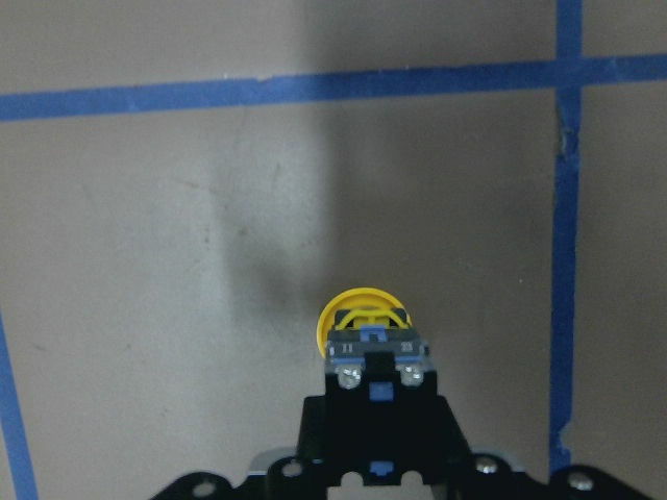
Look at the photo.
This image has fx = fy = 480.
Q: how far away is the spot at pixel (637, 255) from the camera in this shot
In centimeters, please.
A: ~20 cm
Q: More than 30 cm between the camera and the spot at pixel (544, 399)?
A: No
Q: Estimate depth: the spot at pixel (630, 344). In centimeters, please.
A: ~21 cm
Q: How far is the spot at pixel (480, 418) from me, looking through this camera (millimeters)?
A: ~214 mm
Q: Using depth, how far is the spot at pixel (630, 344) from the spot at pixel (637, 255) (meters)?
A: ~0.04 m
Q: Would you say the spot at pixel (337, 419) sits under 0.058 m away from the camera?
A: No
